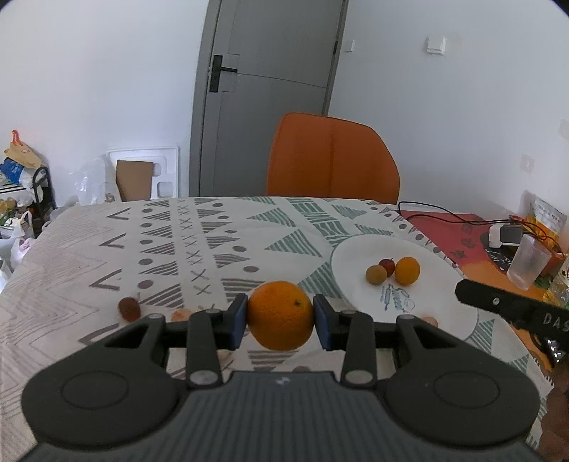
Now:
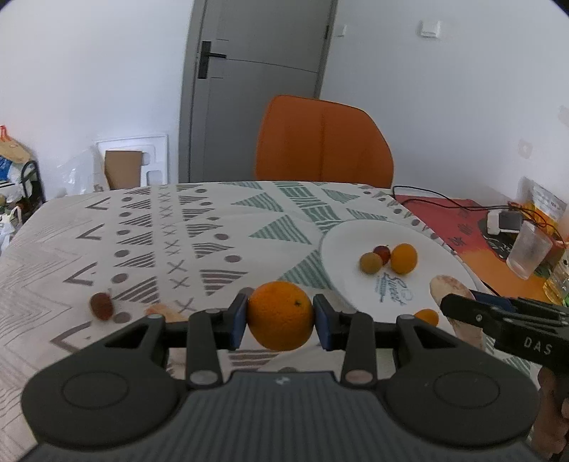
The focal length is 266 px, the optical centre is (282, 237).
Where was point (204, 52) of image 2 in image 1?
[215, 66]
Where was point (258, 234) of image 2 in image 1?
[273, 247]
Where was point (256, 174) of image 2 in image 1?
[267, 189]
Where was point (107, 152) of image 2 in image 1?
[118, 161]
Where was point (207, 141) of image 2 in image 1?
[218, 154]
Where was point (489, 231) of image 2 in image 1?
[491, 244]
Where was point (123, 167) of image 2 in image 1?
[134, 177]
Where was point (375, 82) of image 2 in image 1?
[382, 98]
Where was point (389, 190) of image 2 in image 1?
[395, 206]
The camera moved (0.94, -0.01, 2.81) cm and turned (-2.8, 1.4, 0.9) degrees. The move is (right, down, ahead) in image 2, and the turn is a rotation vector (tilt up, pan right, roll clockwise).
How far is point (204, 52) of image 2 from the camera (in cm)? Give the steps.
Match in image 1: (215, 66)
Lens distortion: too large to triangulate
Depth: about 118.9 cm
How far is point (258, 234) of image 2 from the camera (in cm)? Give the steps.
Match in image 1: (273, 247)
Lens distortion: small
Corrected for the turn = (273, 247) rotated by (2.8, -1.4, -0.9) degrees = (267, 234)
Disparity in x = 267 - 258 = 9 px, too small to triangulate
Depth: about 34.5 cm
